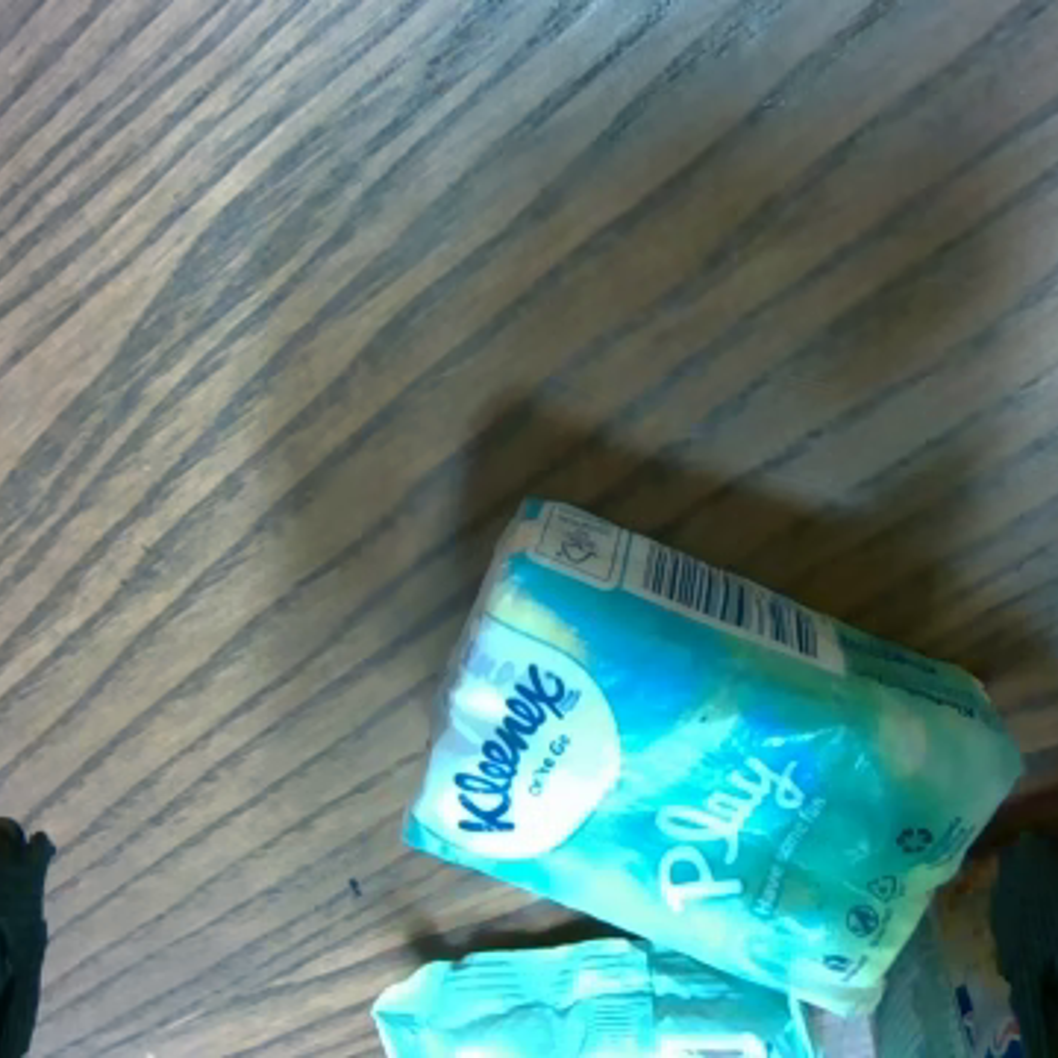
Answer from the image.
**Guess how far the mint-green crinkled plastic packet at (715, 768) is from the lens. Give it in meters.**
The distance between the lens and the mint-green crinkled plastic packet at (715, 768) is 0.127 meters.

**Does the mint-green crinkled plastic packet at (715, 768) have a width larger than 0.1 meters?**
no

